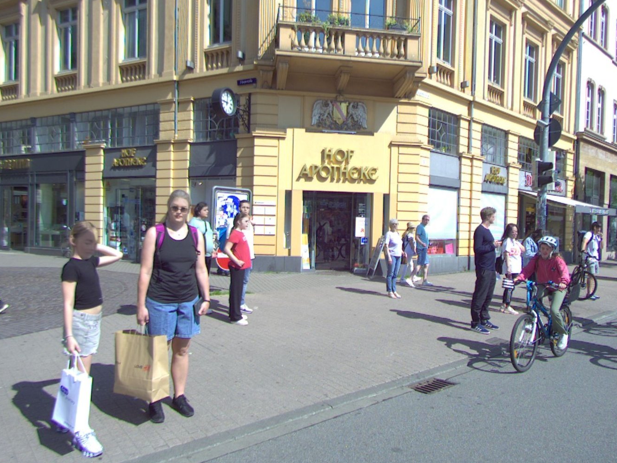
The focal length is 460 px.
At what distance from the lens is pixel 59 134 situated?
17.2 metres

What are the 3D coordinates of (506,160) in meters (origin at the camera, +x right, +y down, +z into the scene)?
(7.60, -2.63, 17.71)

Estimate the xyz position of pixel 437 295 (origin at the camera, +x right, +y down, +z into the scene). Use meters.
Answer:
(2.85, 1.35, 10.14)

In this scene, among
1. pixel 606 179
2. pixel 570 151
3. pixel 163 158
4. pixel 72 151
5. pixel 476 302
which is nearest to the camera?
pixel 476 302

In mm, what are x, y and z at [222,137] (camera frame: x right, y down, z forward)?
(-2933, -3063, 15766)

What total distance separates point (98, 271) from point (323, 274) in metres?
9.74

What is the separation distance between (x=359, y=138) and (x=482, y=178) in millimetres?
5414

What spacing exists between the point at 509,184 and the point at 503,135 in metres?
1.84

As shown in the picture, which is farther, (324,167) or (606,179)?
(606,179)

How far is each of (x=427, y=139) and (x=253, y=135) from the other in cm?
534

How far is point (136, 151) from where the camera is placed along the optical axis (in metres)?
15.2

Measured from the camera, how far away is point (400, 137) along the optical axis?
13664mm

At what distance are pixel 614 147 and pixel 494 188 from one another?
12.7m

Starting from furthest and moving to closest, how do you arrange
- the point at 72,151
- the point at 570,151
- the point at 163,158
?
the point at 570,151 → the point at 72,151 → the point at 163,158

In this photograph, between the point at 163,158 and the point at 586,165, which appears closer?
the point at 163,158

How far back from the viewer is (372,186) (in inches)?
530

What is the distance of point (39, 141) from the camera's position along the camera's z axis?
17.9 meters

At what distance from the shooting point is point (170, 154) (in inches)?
573

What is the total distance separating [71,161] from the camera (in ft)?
54.8

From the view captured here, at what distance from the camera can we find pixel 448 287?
11.3 meters

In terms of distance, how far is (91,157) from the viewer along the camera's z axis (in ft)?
52.7

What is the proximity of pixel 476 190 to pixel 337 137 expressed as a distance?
5.75m

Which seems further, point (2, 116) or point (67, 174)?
point (2, 116)
